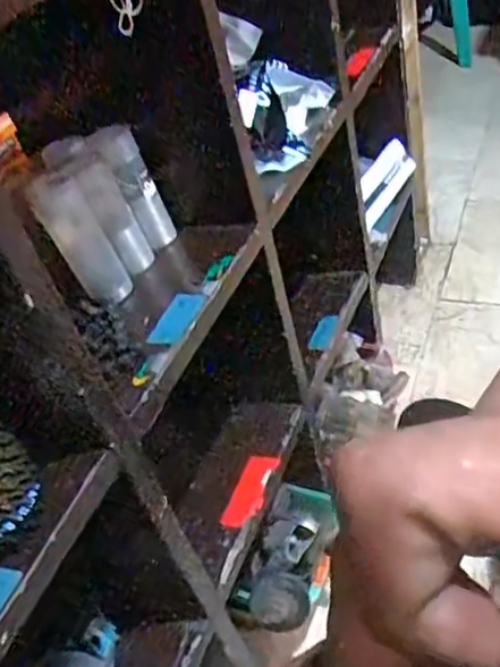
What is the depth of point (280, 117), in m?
0.598
